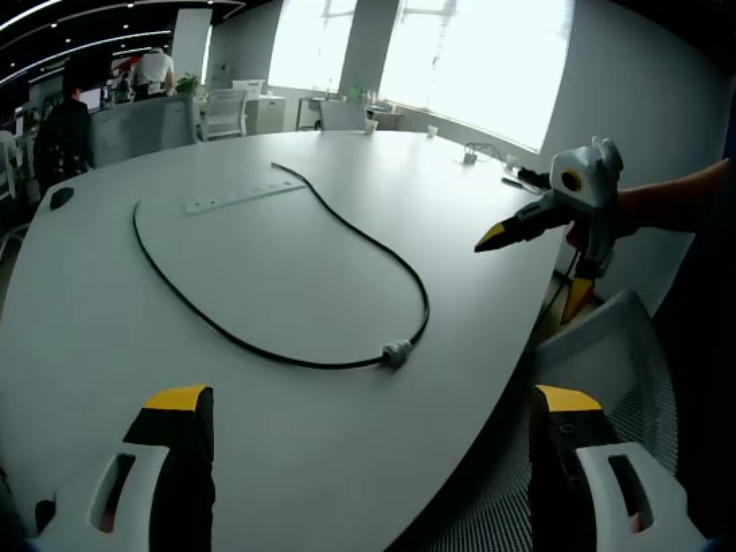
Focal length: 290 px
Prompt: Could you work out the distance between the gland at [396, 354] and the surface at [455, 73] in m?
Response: 2.89

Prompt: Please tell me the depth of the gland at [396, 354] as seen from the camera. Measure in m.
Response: 0.30

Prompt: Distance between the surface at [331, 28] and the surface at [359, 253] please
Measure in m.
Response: 4.18

